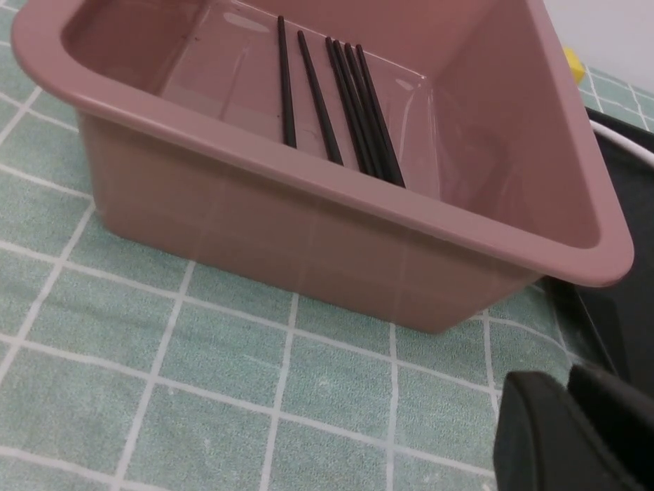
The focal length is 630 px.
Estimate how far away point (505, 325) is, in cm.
31.4
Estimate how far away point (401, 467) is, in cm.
24.4
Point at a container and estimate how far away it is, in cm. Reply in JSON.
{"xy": [317, 185], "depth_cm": 19.7}
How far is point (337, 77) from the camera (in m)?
0.417
